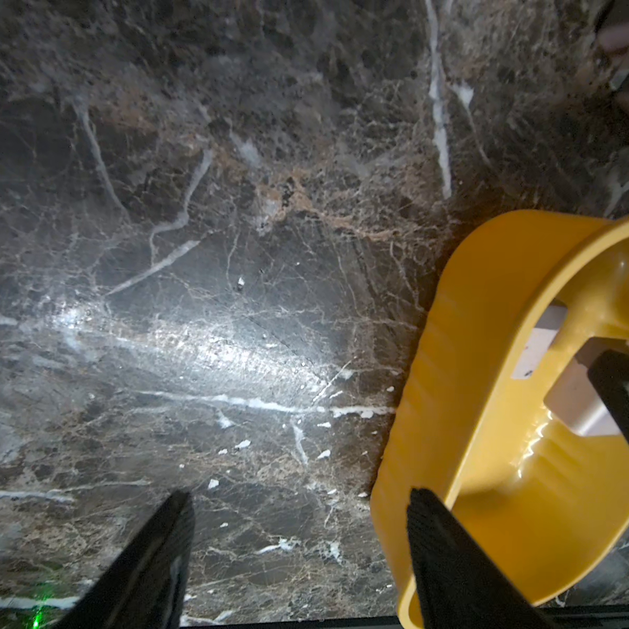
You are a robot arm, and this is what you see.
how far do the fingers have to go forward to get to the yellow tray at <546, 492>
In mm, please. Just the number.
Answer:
115
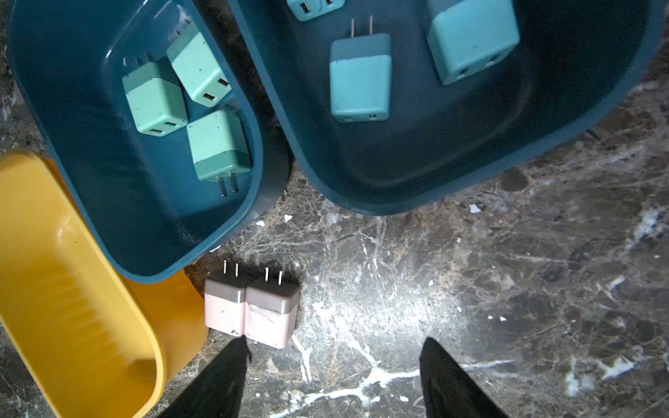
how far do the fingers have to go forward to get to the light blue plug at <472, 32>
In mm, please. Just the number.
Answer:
104
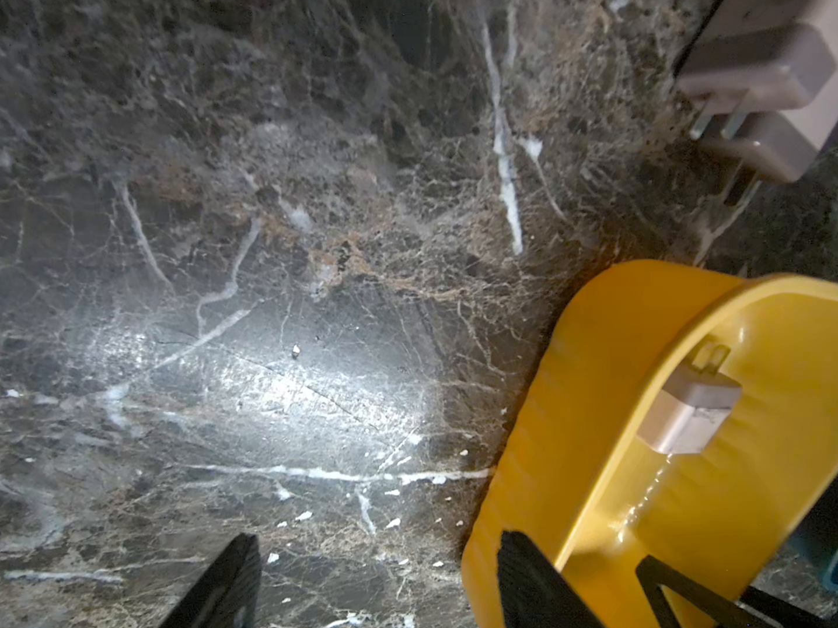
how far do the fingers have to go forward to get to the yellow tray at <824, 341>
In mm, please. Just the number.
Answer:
100
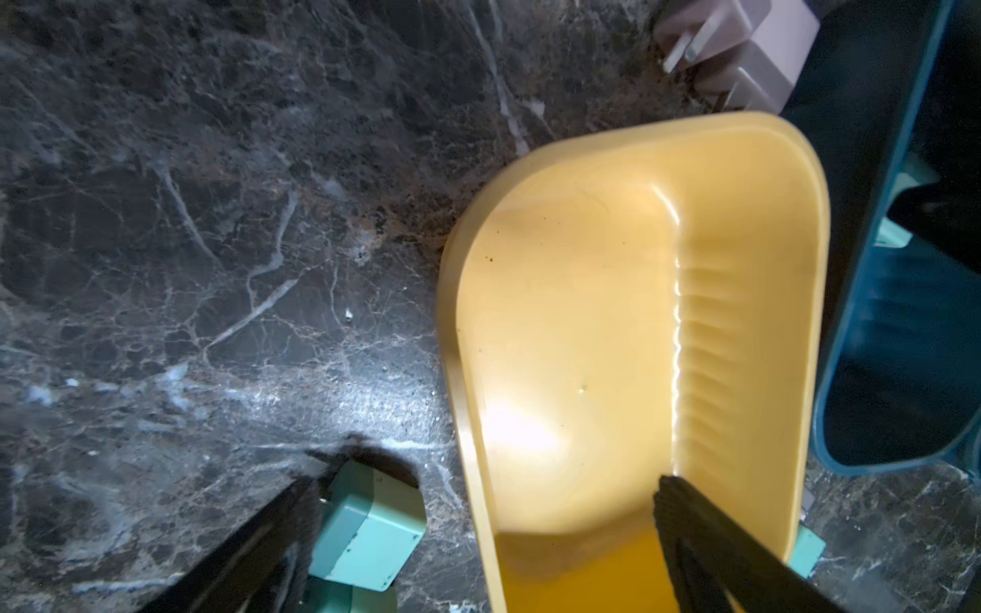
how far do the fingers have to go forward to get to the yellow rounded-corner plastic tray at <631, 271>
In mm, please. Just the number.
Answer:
116
